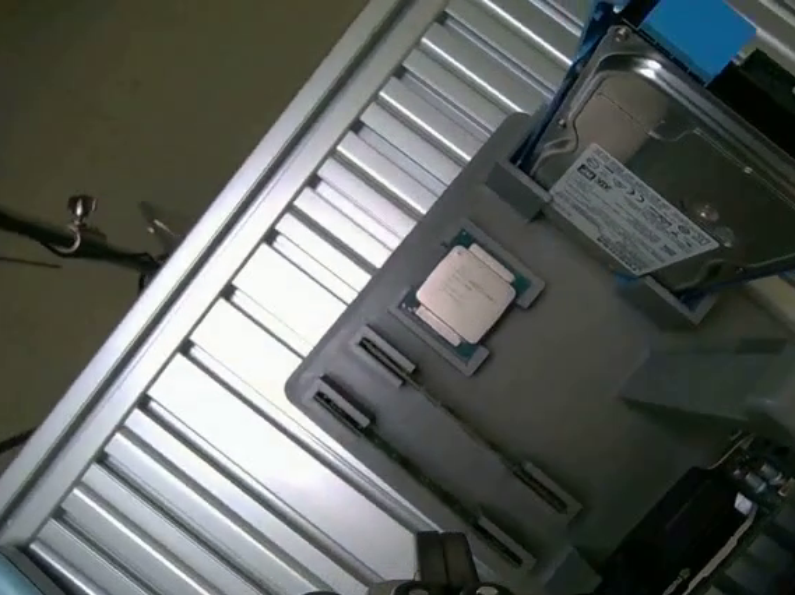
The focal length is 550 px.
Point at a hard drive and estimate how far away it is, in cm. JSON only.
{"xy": [678, 196], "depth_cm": 19.7}
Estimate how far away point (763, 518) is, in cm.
22.2
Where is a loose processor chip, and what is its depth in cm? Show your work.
Position in the image: (471, 292)
Opposite edges: (443, 324), (493, 259)
Apparent size = √((493 − 443)² + (324 − 259)²) = 82 px
Real size ≈ 4.4 cm
Depth = focal length × real size ÷ apparent size = 550 × 4.4 ÷ 82 = 29.5 cm
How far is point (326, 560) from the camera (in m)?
0.309
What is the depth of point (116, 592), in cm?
30.9
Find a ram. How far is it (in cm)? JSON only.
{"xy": [457, 423], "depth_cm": 28.9}
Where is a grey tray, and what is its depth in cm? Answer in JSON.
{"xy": [580, 421], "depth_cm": 29.9}
